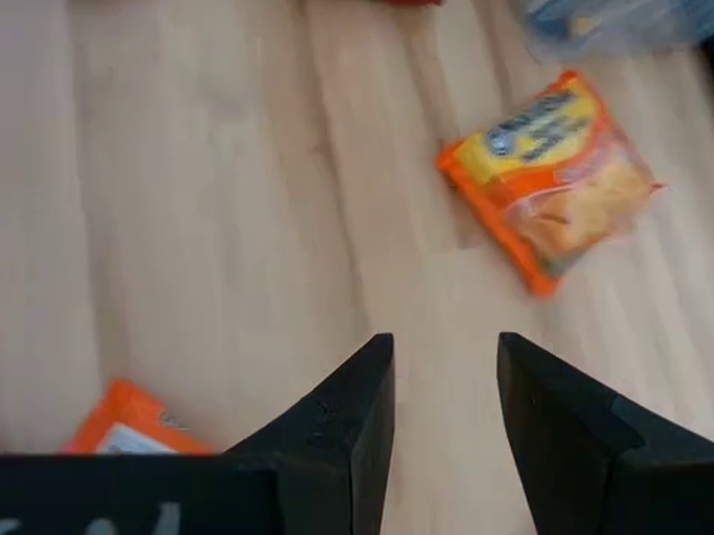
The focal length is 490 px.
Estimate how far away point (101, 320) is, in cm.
24.0
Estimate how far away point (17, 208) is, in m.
0.24
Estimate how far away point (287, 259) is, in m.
0.28
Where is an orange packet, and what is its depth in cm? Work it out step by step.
Pixel: (552, 173)
Edge pixels: (508, 117), (599, 241)
Span in pixels = √((599 - 508)² + (241 - 117)²) = 154 px
Physical span ≈ 10.5 cm
Distance = focal length × physical span / span in pixels = 490 × 10.5 / 154 = 33.4 cm
